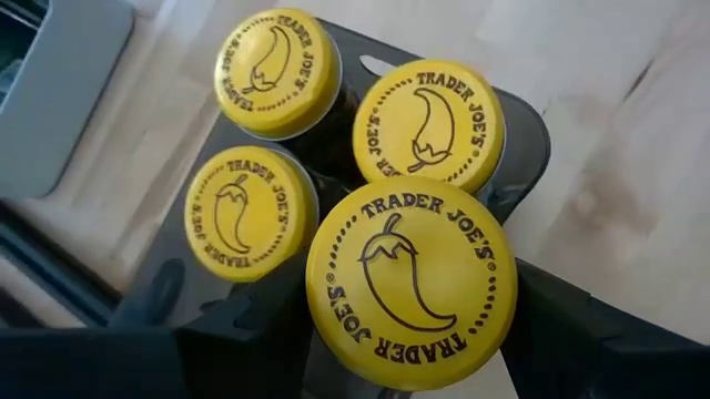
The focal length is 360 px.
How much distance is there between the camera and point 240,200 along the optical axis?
0.410 feet

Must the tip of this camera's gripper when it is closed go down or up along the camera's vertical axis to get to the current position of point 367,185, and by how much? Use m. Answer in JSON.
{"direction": "up", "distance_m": 0.023}

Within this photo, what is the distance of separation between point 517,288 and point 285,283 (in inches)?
2.05

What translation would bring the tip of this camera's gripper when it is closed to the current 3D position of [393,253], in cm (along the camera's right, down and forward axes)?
(-0.2, -0.8, -3.1)

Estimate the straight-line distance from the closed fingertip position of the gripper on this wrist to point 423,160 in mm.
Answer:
34

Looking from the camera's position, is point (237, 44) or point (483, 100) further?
point (237, 44)

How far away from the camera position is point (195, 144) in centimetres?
26.4

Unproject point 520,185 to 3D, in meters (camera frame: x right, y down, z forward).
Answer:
(0.063, -0.007, 0.139)

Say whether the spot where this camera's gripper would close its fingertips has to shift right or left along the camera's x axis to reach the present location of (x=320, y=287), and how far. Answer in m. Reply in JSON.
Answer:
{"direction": "left", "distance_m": 0.019}

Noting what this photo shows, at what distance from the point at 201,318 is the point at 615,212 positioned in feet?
0.73

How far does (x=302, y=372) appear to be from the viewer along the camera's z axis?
8.7cm

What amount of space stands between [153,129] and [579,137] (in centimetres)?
29.5

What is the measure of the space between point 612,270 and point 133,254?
1.038 ft

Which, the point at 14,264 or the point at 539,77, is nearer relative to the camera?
the point at 539,77

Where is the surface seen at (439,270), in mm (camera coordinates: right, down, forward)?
(17, 14, 77)

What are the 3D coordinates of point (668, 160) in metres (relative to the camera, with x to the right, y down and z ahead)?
(0.174, -0.024, 0.200)

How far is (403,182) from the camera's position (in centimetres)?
8.3

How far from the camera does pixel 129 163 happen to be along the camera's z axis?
0.28 metres

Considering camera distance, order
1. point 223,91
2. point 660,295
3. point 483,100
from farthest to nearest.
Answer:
point 660,295 → point 223,91 → point 483,100

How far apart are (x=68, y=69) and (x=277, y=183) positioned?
246 mm

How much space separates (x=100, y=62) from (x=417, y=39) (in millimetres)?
243

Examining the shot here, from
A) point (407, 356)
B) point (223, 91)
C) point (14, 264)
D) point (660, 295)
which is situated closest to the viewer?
point (407, 356)

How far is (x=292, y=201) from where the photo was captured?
120 mm

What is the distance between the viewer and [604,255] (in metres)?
0.20

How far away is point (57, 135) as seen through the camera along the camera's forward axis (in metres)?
0.27

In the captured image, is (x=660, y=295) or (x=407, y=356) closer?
(x=407, y=356)

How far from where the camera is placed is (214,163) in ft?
0.43
